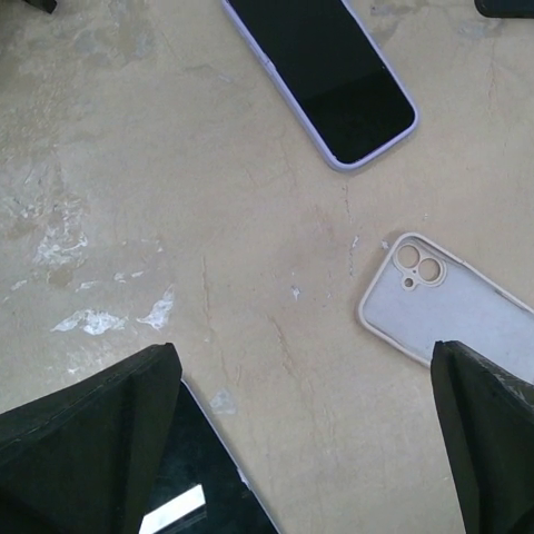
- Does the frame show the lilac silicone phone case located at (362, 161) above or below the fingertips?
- In the frame, the lilac silicone phone case located at (362, 161) is above the fingertips.
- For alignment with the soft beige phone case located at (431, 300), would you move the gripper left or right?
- Easy: right.
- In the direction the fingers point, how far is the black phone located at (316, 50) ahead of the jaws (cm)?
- That'd be 24.7 cm.
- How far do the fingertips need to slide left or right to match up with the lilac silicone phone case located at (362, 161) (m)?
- It's 0.028 m right.
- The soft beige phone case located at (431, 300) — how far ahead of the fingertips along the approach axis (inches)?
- 5.2 in in the pointing direction.
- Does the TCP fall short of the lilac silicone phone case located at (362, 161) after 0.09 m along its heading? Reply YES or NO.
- YES
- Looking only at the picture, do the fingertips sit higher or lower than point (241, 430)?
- The fingertips are higher in the picture.
